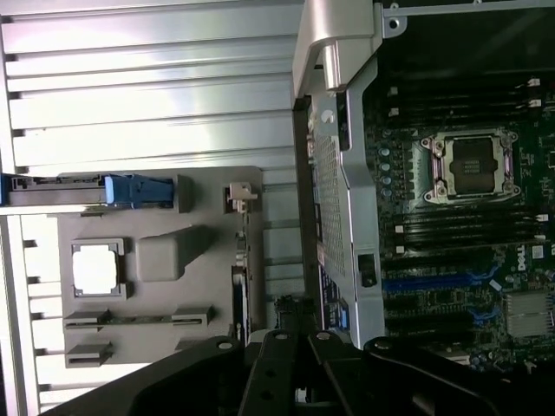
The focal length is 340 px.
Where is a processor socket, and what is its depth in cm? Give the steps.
Pixel: (471, 160)
Edge pixels: (432, 169), (511, 164)
Apparent span = √((511 − 432)² + (169 − 164)²) = 79 px
Physical span ≈ 8.3 cm
Depth = focal length × physical span ÷ apparent span = 340 × 8.3 ÷ 79 = 35.7 cm
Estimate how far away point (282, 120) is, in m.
0.362
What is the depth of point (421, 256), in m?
0.349
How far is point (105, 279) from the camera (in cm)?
34.5
